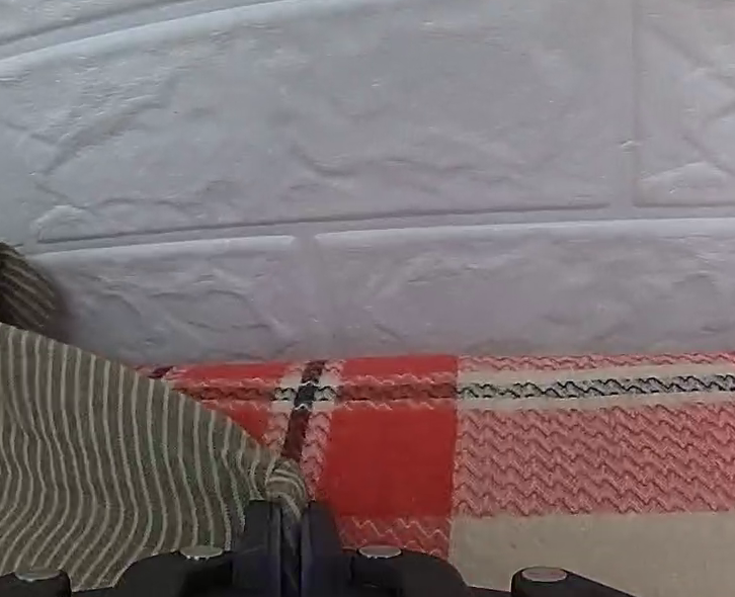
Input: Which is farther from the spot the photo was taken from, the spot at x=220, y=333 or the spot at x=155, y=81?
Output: The spot at x=220, y=333
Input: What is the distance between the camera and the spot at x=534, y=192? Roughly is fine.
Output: Roughly 209 millimetres
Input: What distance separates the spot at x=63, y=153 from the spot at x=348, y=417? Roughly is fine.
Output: Roughly 120 millimetres
